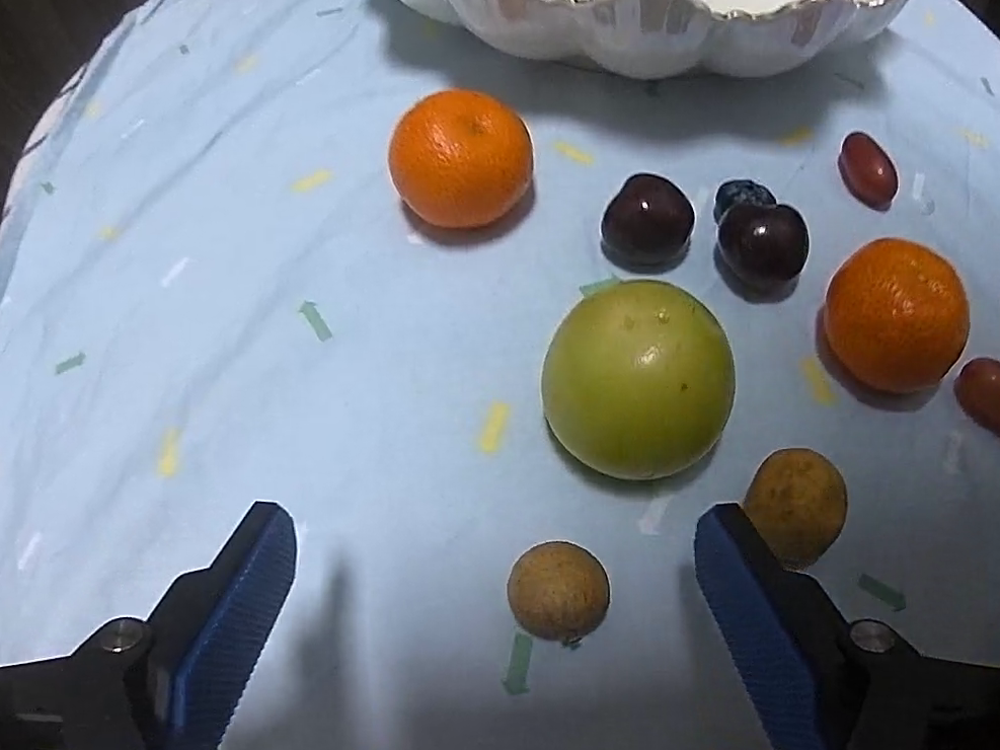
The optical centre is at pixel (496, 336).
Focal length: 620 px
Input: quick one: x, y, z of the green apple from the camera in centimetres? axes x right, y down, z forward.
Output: (3.1, 0.6, 13.0)
